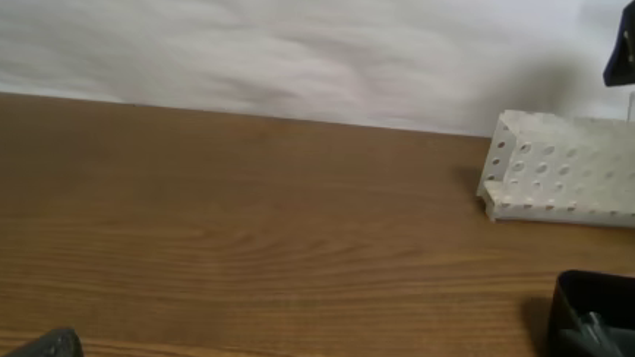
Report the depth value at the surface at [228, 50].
59.4 cm or so.

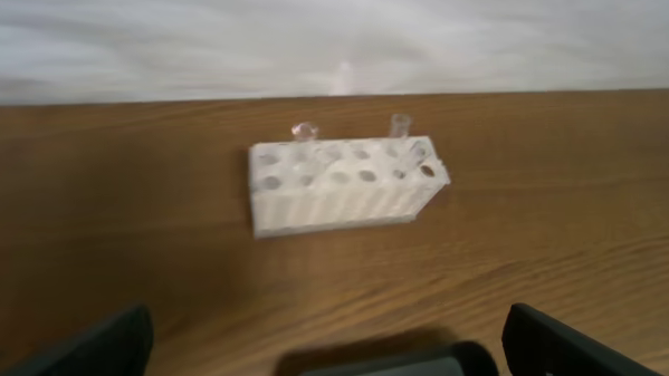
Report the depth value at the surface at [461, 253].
41.4 cm or so.

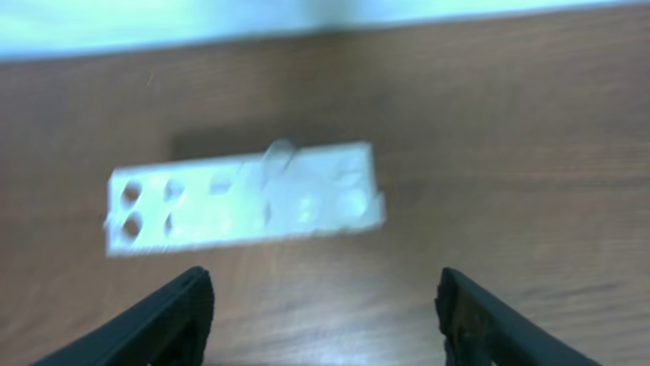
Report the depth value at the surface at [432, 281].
29.2 cm or so.

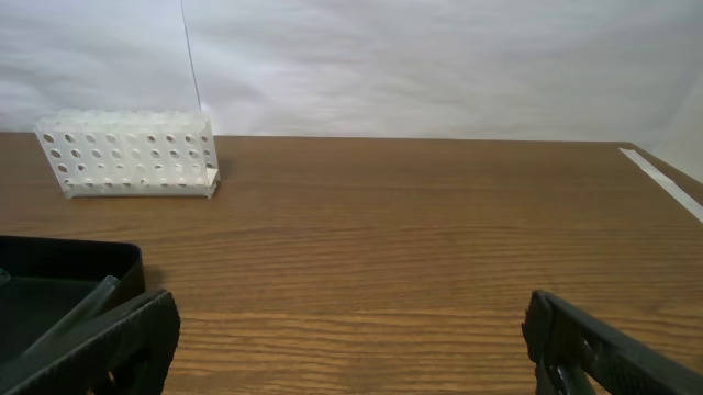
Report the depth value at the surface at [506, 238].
41.3 cm or so.

